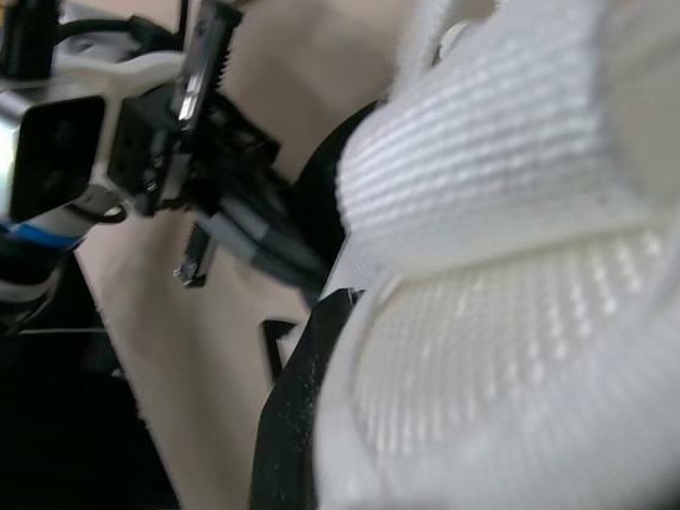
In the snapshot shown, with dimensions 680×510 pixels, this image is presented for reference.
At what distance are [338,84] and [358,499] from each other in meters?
0.198

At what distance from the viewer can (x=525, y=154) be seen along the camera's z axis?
0.062m

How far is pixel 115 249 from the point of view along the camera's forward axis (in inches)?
14.20

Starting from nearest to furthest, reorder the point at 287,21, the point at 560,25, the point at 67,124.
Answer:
1. the point at 560,25
2. the point at 67,124
3. the point at 287,21

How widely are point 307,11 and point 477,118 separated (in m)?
0.216

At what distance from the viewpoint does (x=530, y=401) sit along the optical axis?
0.203ft

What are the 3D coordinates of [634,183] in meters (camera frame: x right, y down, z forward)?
(0.035, -0.008, 0.057)

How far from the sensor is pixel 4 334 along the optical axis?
27.7 cm

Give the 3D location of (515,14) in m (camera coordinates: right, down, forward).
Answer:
(0.024, -0.033, 0.066)

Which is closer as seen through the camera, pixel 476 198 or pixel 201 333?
pixel 476 198

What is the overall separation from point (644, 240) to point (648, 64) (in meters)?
0.037

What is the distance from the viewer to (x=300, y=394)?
0.070 meters

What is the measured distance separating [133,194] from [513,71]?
15.9cm

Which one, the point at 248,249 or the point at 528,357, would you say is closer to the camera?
the point at 528,357

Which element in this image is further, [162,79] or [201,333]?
[201,333]

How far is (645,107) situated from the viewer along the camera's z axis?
0.064 metres

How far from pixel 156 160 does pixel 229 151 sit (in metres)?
0.029

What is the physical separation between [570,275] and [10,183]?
15.5cm

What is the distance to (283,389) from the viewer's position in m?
0.072

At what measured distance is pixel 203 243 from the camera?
8.12 inches

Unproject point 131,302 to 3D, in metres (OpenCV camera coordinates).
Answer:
(-0.144, 0.033, 0.331)

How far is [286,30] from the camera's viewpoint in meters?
0.258

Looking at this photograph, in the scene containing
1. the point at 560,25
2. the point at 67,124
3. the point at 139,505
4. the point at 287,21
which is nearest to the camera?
the point at 560,25
